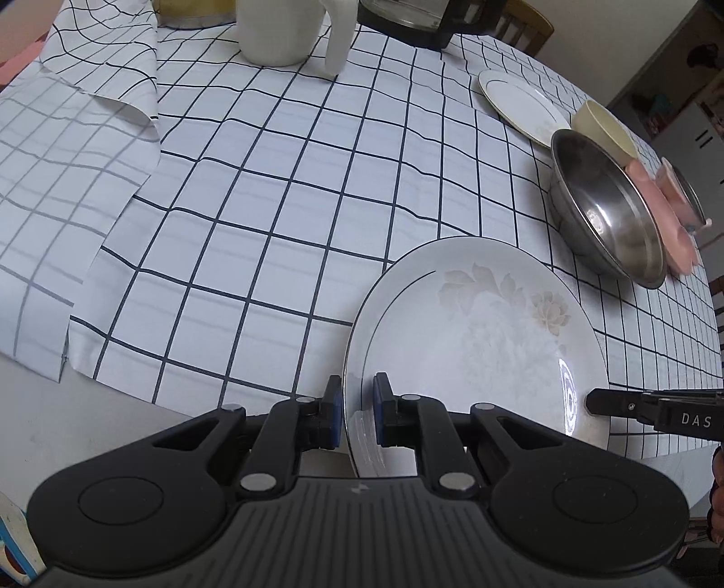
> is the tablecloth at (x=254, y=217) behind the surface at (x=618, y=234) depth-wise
no
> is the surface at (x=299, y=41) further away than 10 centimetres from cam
yes
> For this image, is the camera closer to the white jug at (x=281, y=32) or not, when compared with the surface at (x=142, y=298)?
no
